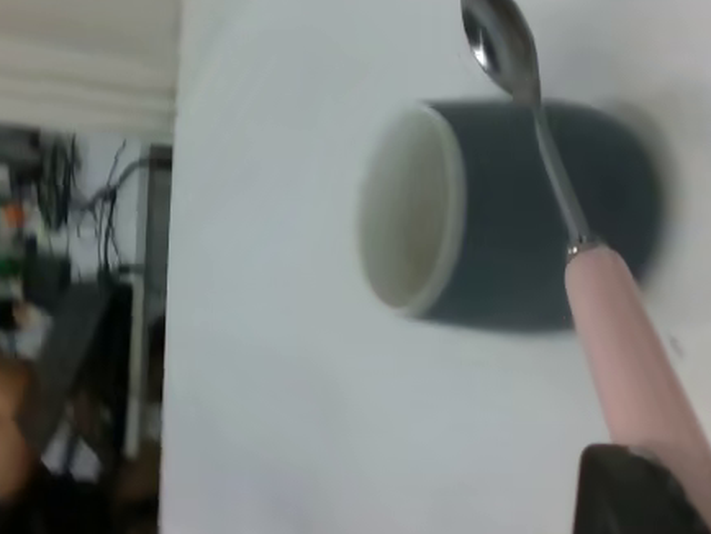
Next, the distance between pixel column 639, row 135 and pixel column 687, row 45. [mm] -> roughly 36 millimeters
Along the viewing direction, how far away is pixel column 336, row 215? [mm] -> roughly 610 millimeters
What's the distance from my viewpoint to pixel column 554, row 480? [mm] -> roughly 416 millimeters
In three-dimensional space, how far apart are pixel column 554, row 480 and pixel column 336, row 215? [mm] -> roughly 245 millimeters
